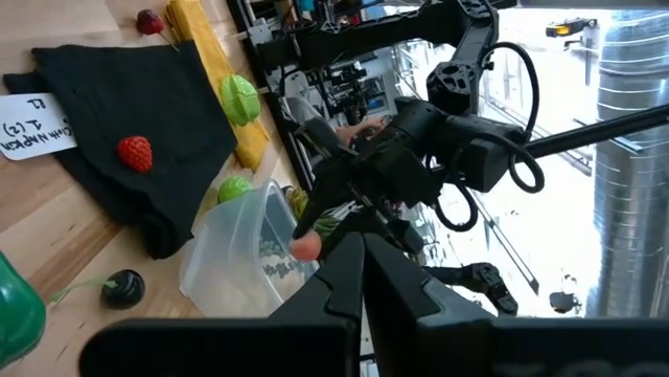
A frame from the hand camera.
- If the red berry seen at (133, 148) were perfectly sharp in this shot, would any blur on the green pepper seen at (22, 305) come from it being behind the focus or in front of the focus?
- in front of the focus
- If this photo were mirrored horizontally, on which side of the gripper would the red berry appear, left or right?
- right
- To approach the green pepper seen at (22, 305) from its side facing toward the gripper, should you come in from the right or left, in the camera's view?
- right
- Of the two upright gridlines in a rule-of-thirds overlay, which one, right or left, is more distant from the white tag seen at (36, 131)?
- right
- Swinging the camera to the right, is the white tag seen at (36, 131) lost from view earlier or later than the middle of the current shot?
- earlier
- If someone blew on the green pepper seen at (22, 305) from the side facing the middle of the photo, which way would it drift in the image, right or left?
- left
